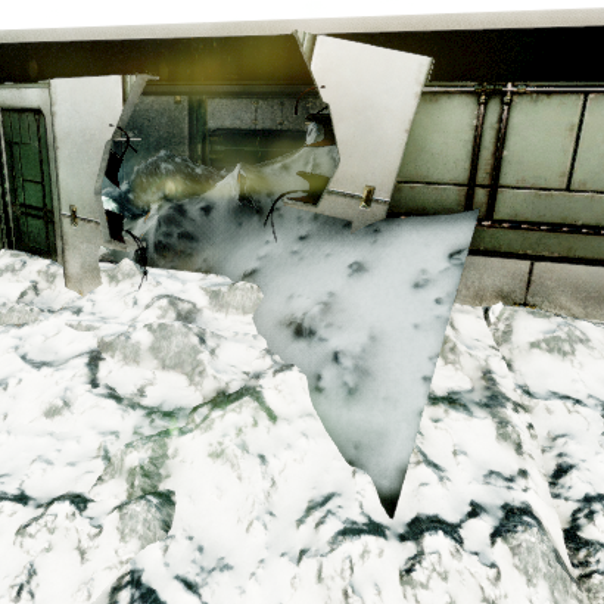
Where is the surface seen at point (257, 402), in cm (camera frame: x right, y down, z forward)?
(-40, 82, 406)

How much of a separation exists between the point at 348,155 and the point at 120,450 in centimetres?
376

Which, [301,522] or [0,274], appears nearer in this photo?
[301,522]

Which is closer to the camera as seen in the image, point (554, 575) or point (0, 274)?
point (554, 575)

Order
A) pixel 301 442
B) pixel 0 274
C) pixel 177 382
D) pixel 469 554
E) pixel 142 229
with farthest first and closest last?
pixel 142 229
pixel 0 274
pixel 177 382
pixel 301 442
pixel 469 554

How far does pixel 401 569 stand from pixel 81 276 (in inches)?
177

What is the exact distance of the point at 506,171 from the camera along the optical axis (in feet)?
17.3

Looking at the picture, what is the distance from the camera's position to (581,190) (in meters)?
5.25

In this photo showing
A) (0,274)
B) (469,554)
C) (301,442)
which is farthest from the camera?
(0,274)

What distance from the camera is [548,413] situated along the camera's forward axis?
438 cm

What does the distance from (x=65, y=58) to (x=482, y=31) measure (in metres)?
5.62

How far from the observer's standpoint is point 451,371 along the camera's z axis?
4842 mm

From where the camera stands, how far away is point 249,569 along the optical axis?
9.89ft

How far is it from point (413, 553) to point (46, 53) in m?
7.44

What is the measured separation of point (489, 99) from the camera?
16.5 feet

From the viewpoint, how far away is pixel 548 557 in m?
3.15

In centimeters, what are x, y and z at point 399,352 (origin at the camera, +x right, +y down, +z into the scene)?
(81, 41, 432)

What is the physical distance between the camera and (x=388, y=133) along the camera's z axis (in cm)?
521

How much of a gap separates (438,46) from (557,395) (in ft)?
13.1

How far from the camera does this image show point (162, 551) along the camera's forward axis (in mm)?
3013

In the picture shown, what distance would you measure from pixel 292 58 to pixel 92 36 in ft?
11.1

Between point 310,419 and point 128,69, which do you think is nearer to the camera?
point 310,419

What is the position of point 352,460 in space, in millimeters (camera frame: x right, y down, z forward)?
(339, 1129, 3734)
